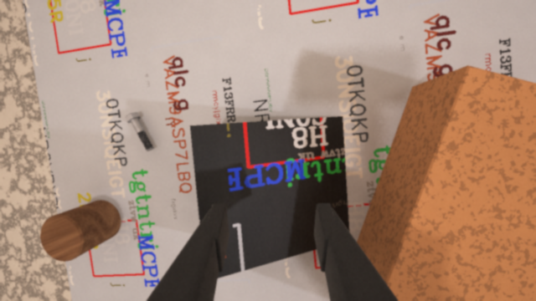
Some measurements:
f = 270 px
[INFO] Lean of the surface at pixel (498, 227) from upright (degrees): 90
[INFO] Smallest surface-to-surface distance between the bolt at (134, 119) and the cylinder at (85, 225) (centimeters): 5.3
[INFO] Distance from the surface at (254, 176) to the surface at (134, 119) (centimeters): 10.4
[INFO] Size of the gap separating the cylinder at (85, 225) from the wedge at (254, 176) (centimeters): 8.6
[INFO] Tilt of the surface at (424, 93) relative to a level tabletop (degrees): 90
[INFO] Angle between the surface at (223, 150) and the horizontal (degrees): 32
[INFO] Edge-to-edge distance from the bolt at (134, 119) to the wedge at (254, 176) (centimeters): 5.0
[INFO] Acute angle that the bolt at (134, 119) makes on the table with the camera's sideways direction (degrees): 61
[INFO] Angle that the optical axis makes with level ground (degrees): 81
